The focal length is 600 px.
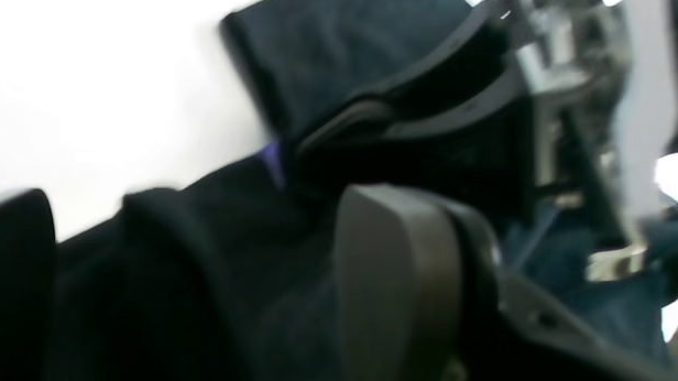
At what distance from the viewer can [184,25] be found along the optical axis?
24.6 centimetres

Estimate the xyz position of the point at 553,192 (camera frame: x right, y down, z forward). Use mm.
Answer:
(74, 2, 237)

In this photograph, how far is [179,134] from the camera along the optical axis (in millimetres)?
224

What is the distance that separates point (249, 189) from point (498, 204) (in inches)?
3.83

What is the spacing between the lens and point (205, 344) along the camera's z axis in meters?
0.186

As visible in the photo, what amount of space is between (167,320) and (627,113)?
6.23 inches

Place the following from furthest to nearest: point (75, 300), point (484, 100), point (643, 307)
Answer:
1. point (643, 307)
2. point (484, 100)
3. point (75, 300)

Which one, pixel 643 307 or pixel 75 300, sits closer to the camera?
pixel 75 300

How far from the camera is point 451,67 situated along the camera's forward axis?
0.863 ft

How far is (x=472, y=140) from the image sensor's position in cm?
23.8

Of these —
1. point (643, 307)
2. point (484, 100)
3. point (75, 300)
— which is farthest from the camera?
point (643, 307)

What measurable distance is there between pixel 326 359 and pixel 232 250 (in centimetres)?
5.3

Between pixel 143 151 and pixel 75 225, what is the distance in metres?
0.040

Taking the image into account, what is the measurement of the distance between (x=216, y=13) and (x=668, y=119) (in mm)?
167

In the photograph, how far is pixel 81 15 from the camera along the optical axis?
0.711 feet

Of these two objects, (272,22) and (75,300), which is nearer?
(75,300)

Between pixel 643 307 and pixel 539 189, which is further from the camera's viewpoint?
pixel 643 307

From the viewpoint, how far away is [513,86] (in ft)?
0.760

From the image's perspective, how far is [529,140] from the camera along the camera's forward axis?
0.230m

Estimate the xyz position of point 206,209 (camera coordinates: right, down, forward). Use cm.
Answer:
(-4.9, 0.7, 21.8)

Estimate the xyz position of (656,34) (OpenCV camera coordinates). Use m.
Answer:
(0.091, -0.045, 0.207)

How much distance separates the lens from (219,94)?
0.801 ft

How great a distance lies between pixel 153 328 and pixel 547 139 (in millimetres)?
150
